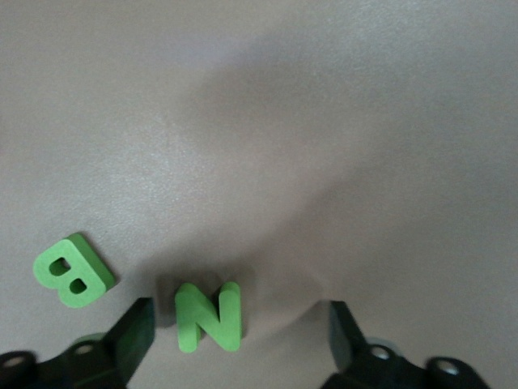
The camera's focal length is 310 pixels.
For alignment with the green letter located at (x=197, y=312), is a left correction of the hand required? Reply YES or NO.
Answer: YES
